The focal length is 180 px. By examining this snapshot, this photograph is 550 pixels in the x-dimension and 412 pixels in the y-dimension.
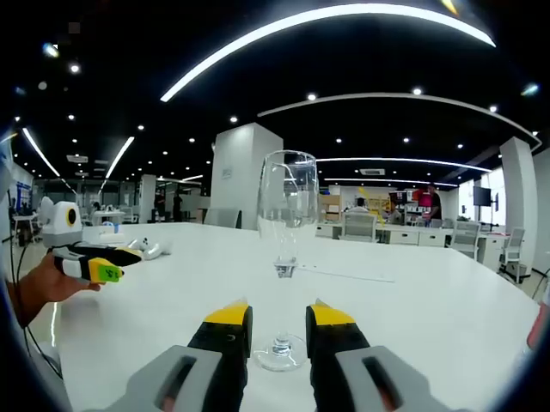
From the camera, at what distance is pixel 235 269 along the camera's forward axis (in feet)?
1.63

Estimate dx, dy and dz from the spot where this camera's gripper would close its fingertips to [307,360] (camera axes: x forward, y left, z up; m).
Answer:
(0.039, -0.025, -0.116)

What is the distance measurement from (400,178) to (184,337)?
6540mm

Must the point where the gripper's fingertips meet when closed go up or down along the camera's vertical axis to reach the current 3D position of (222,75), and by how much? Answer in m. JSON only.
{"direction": "up", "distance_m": 2.169}

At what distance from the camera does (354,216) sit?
2191 millimetres

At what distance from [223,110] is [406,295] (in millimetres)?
3702

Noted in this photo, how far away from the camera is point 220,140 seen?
10.398 ft

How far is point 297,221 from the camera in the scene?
0.511 ft

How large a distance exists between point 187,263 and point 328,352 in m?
0.55

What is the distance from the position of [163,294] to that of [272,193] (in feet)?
1.03

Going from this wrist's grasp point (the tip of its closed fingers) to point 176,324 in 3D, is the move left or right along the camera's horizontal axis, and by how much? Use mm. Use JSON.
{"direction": "left", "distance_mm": 162}

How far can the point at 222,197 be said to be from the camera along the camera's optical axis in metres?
3.16

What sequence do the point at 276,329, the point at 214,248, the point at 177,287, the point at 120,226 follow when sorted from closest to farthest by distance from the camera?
the point at 276,329 < the point at 177,287 < the point at 214,248 < the point at 120,226

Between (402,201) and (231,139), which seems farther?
(402,201)

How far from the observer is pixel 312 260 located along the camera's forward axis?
2.086 feet

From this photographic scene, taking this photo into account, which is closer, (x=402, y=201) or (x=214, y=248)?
(x=214, y=248)

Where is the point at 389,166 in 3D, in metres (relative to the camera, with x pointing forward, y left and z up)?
(4.794, -3.563, 1.640)

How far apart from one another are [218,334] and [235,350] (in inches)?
0.56

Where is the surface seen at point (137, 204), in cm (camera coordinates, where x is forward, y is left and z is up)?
(598.0, 577.5, 55.3)

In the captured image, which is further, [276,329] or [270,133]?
[270,133]

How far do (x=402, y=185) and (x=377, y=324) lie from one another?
6436mm

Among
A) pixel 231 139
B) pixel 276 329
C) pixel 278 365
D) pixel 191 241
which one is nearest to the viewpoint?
pixel 278 365

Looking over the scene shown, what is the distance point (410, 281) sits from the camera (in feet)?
1.25

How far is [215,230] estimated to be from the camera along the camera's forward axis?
1.34 metres

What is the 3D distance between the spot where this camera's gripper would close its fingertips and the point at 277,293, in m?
0.26

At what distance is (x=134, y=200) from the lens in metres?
5.83

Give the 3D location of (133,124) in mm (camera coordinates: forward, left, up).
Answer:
(2794, 3278, 2138)
